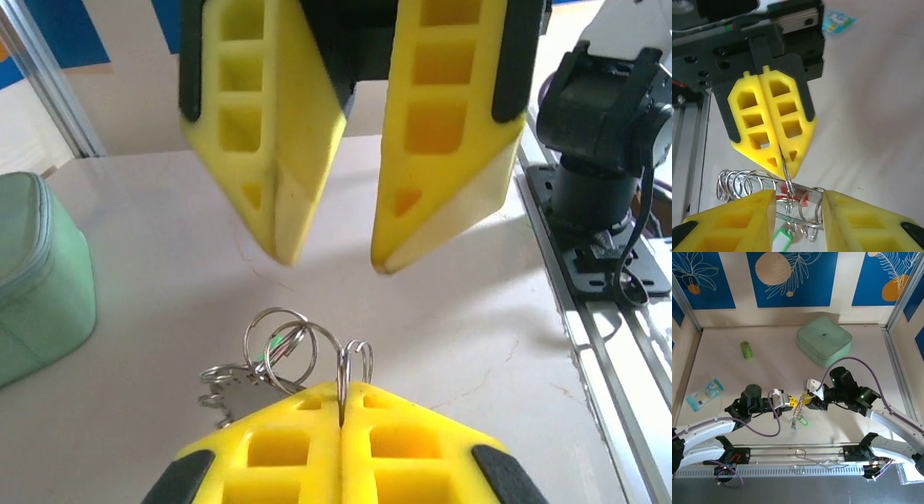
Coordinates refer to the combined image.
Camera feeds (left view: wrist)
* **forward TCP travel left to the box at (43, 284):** 8 in
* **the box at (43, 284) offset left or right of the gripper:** left: 9 in
